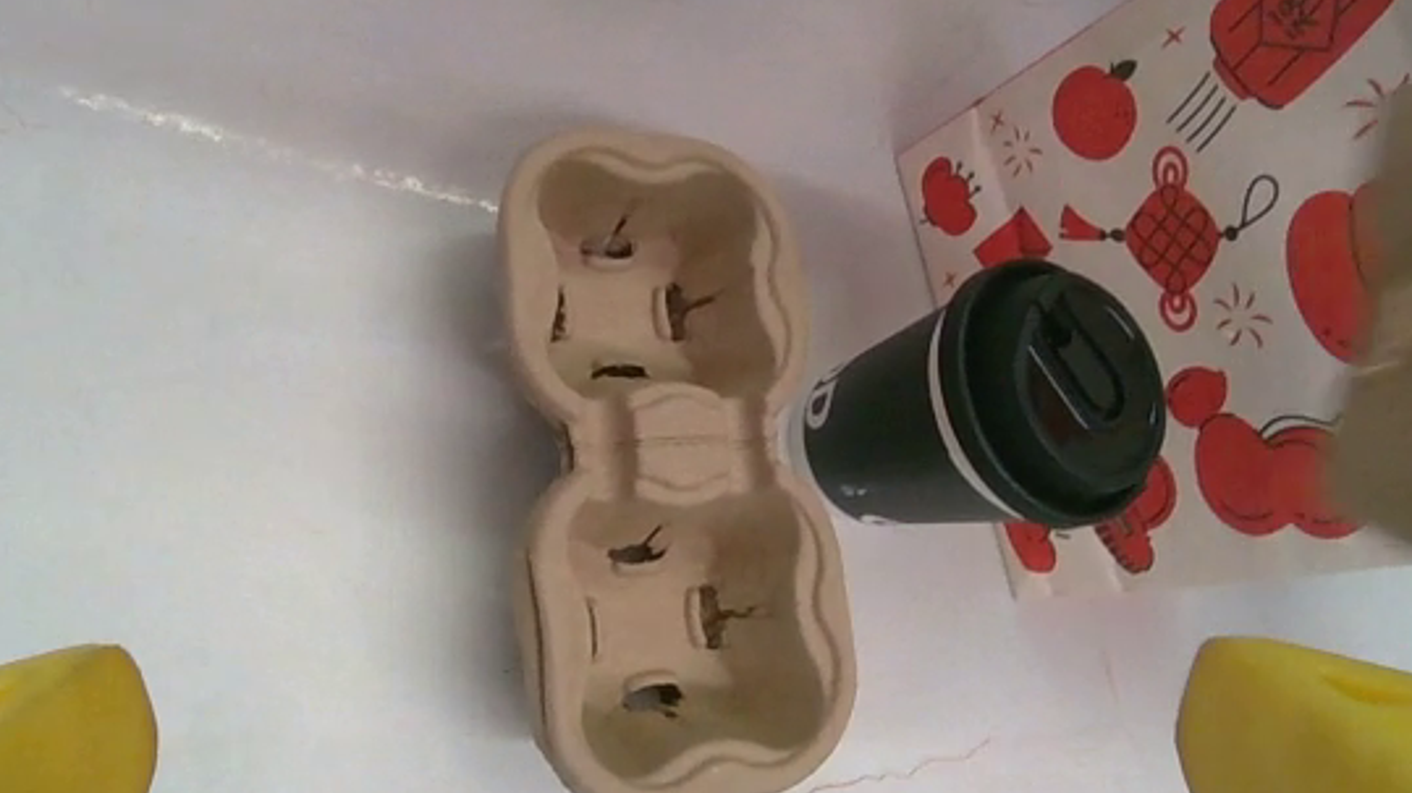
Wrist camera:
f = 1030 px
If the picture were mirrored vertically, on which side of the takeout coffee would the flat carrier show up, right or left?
left
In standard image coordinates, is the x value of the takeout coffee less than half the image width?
no
